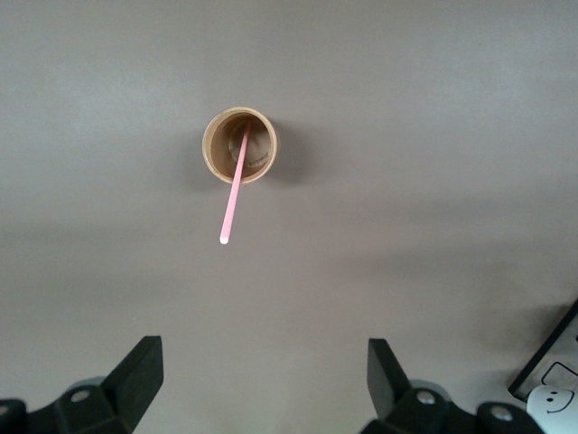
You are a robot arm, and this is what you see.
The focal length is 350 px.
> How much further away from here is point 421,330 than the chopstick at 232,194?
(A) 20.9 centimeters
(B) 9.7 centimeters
(A) 20.9 centimeters
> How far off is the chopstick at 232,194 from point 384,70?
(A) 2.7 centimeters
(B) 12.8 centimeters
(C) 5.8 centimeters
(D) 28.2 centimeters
(D) 28.2 centimeters
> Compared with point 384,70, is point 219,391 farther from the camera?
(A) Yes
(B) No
(A) Yes
